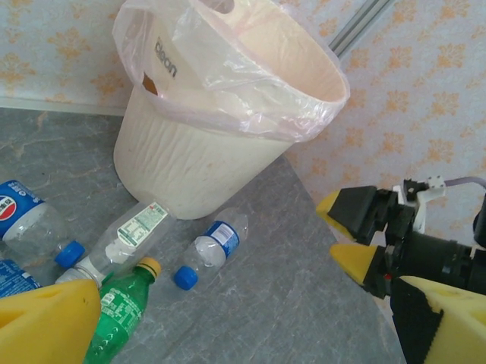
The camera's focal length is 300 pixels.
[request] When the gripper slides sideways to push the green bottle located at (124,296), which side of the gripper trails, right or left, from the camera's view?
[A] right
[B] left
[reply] A
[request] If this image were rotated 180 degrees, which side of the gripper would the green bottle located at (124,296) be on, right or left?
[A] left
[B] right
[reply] B
